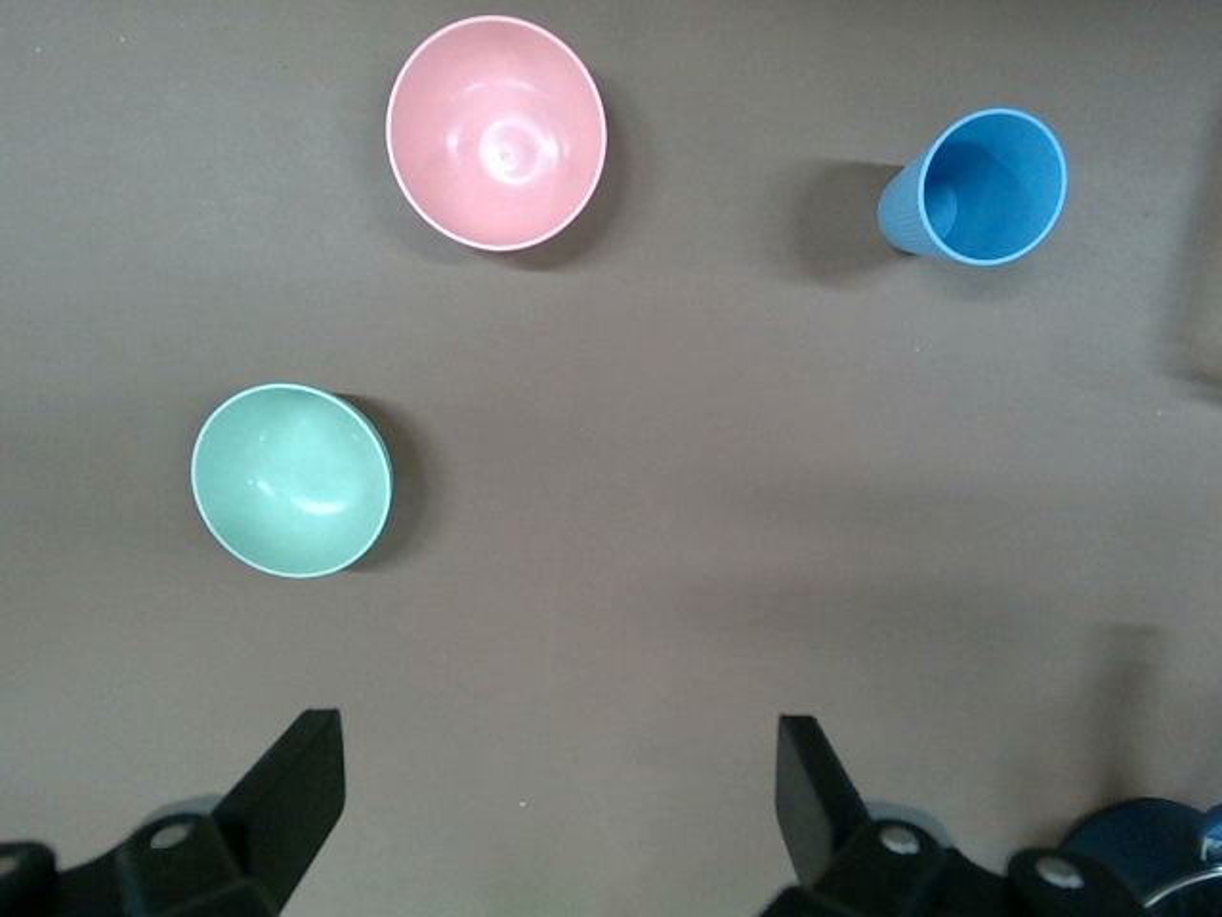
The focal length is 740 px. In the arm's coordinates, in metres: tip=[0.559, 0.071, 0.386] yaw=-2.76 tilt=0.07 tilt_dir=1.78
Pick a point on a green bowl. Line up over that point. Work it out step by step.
Green bowl: pixel (291, 467)
Spot straight below the gripper: (601, 446)
Offset right in the image: about -0.229 m
Offset up in the image: about -0.010 m
Image right, in the arm's axes = (cos(yaw), sin(yaw)) = (cos(-2.76), sin(-2.76)) = (-0.928, -0.372)
Image up, in the arm's axes = (-sin(yaw), cos(yaw)) = (0.372, -0.928)
Move = offset right * image right + offset up * image up = -0.229 * (-0.928, -0.372) + (-0.010) * (0.372, -0.928) = (0.209, 0.094) m
New position = tip + move = (0.559, 0.071) + (0.209, 0.094) = (0.768, 0.165) m
Length of the move = sqrt(0.209^2 + 0.094^2) = 0.229 m
Already lined up (within 0.02 m)? 0.229 >= 0.02, so no
